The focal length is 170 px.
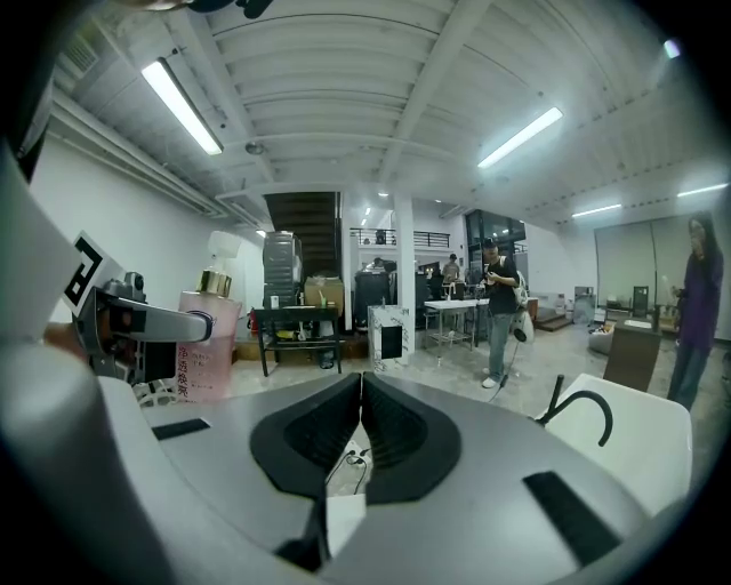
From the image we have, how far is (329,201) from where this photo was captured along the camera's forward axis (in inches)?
116.96

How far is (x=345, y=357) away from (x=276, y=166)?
3.029 metres

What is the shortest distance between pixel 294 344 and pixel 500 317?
242.1 centimetres

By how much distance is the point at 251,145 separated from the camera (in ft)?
4.063

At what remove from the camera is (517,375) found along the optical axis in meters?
1.561

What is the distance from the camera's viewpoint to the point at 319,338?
91.87 inches

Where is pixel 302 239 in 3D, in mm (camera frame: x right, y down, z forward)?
(-1346, -1108, 3527)

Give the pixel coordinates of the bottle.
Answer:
(208, 344)

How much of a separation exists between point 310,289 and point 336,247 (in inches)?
67.60

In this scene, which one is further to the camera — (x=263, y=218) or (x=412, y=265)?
(x=263, y=218)

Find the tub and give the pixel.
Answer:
(640, 429)

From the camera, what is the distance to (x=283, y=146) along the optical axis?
5.620 ft

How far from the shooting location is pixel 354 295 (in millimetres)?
2904

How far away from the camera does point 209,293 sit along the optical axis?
0.151 m

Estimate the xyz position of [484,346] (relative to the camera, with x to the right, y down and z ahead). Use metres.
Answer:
(2.056, 0.958, 2.550)

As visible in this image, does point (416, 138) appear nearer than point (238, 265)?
Yes

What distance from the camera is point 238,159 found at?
1.718 meters

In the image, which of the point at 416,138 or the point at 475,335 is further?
the point at 475,335

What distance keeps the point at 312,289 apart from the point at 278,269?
0.730 meters
